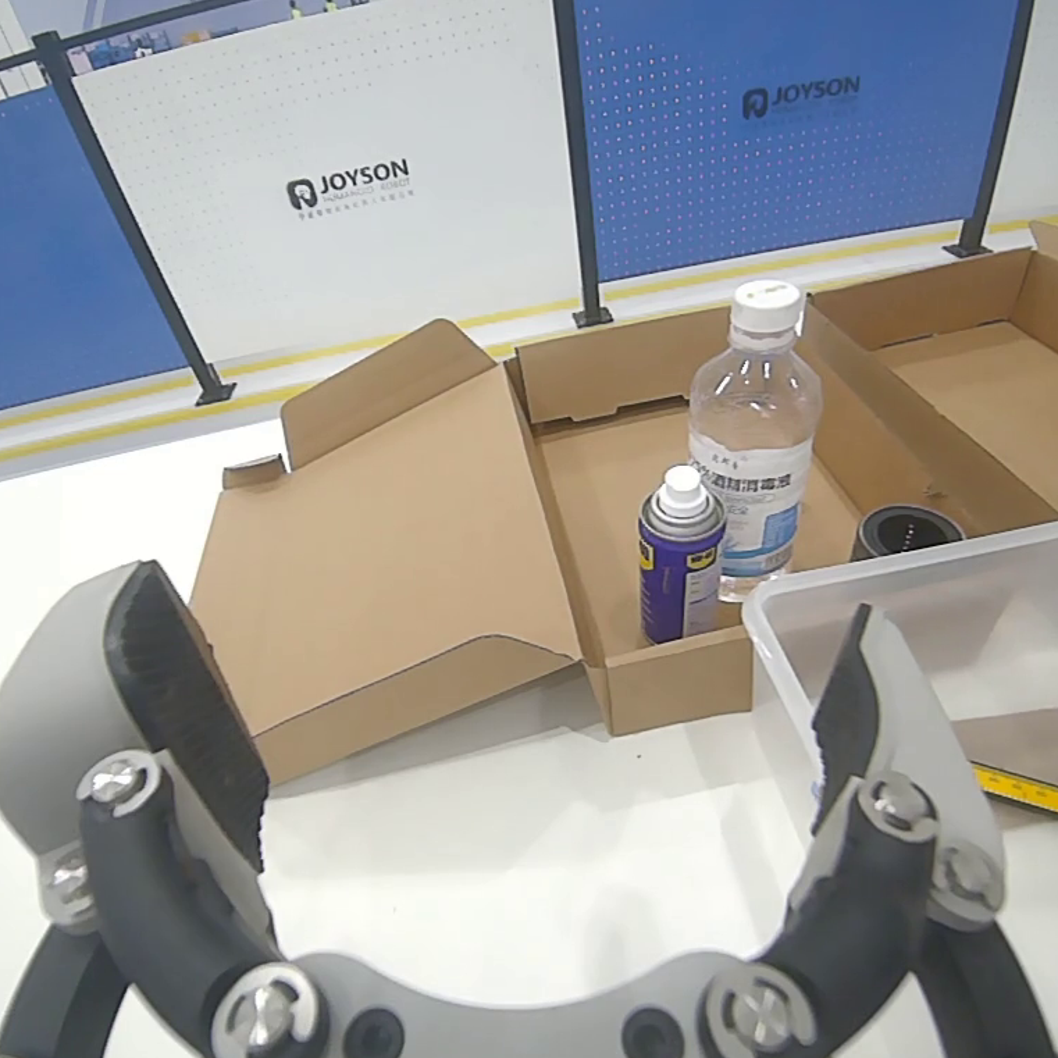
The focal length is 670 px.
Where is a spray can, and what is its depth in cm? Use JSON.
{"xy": [680, 551], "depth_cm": 33.3}
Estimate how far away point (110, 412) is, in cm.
252.6
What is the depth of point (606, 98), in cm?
204.6
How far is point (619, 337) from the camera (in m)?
0.534
